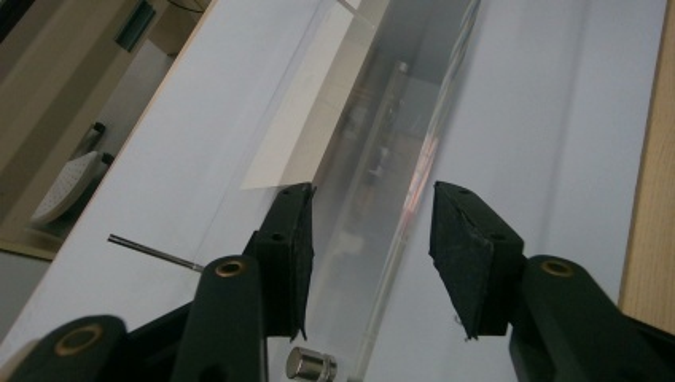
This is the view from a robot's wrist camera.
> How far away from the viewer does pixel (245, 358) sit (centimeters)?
4.9 centimeters
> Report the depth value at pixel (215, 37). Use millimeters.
449 millimeters
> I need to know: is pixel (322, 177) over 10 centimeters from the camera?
yep
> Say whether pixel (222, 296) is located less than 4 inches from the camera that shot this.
yep
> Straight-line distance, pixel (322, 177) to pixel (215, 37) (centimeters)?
30.2 centimeters
